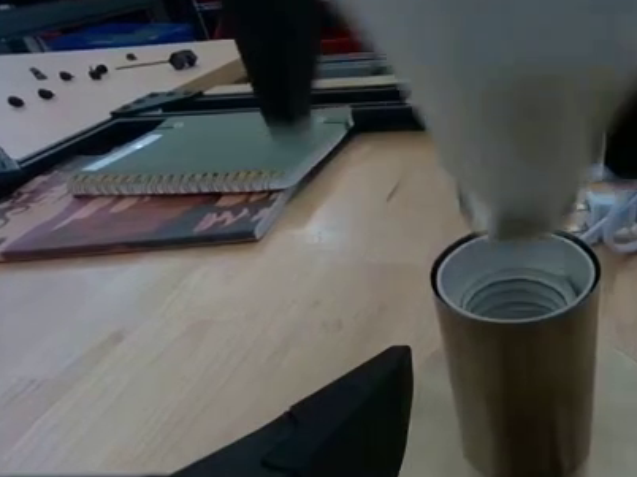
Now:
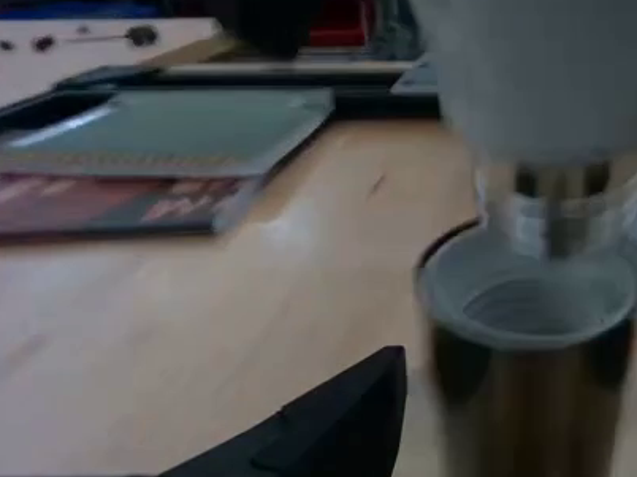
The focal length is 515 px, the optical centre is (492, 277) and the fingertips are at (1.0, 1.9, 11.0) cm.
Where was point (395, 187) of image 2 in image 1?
[409, 193]
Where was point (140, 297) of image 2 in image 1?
[197, 296]
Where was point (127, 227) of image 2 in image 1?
[183, 237]
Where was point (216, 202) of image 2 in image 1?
[255, 212]
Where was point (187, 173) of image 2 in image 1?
[230, 189]
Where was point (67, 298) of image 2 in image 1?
[138, 299]
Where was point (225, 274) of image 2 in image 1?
[267, 274]
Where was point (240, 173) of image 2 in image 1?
[273, 187]
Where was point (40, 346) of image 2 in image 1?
[118, 340]
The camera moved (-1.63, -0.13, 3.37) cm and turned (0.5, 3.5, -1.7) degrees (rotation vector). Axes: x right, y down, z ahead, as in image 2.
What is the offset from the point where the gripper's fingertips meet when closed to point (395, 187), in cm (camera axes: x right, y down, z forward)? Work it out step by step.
Same point in image 1: (409, 193)
Lens distortion: small
Without the rotation = (409, 193) rotated by (-0.5, -3.5, 1.7) degrees = (379, 194)
Shift in x = 379 - 395 = -16 px
Pixels from centre = 379 - 492 = -113 px
Depth = (focal length * move right - pixels from centre * move ahead) / shift = (515 * (-1.63) - (-113) * 3.37) / (-16) = (-839.45 - (-380.81)) / (-16) = -458.64 / (-16) = 28.7 cm
Right of the camera = (x - centre x) * depth / focal length = (395 - 492) * 28.7 / 515 = -5.4 cm
Down from the camera = (y - centre y) * depth / focal length = (187 - 277) * 28.7 / 515 = -5.0 cm
Offset = (right, down, depth) - fingertips = (-5.4, -5.0, 28.7) - (1.0, 1.9, 11.0) = (-6.4, -6.9, 17.7) cm
Between the fingers? no
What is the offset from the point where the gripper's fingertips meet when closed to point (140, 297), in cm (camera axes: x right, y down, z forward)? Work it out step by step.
Same point in image 1: (197, 296)
Lens distortion: small, but the parallax is too slight for a reliable depth
Estimated depth: about 21.3 cm
Right of the camera = (x - centre x) * depth / focal length = (140 - 492) * 21.3 / 515 = -14.6 cm
Down from the camera = (y - centre y) * depth / focal length = (297 - 277) * 21.3 / 515 = 0.8 cm
Offset = (right, down, depth) - fingertips = (-14.6, 0.8, 21.3) - (1.0, 1.9, 11.0) = (-15.6, -1.1, 10.3) cm
Between the fingers? no
